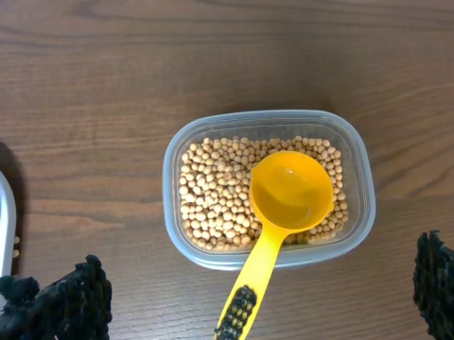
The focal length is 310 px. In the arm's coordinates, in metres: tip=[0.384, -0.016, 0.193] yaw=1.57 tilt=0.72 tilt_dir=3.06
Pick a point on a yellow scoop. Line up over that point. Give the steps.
Yellow scoop: pixel (289, 188)
Spot straight below the gripper: (238, 268)
Error right in the picture: about 0.041 m
Error up in the picture: about 0.062 m
Picture right, in the arm's axes = (cos(yaw), sin(yaw)) = (cos(1.57), sin(1.57)) = (0.001, 1.000)
Picture up, in the arm's axes = (-sin(yaw), cos(yaw)) = (-1.000, 0.001)
Move = error right * picture right + error up * picture up = 0.041 * (0.001, 1.000) + 0.062 * (-1.000, 0.001) = (-0.062, 0.041) m
New position = tip + move = (0.384, -0.016) + (-0.062, 0.041) = (0.322, 0.025) m
Distance to move = sqrt((-0.062)^2 + 0.041^2) = 0.074 m
Lined up to begin with (within 0.02 m)? 0.074 >= 0.02, so no
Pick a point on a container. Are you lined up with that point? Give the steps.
Container: pixel (284, 124)
Spot straight below the gripper: (238, 268)
Error right in the picture: about 0.036 m
Error up in the picture: about 0.115 m
Picture right, in the arm's axes = (cos(yaw), sin(yaw)) = (cos(1.57), sin(1.57)) = (0.001, 1.000)
Picture up, in the arm's axes = (-sin(yaw), cos(yaw)) = (-1.000, 0.001)
Move = error right * picture right + error up * picture up = 0.036 * (0.001, 1.000) + 0.115 * (-1.000, 0.001) = (-0.115, 0.036) m
New position = tip + move = (0.384, -0.016) + (-0.115, 0.036) = (0.269, 0.020) m
Distance to move = sqrt((-0.115)^2 + 0.036^2) = 0.121 m
Lined up (within 0.02 m)? 0.121 >= 0.02, so no
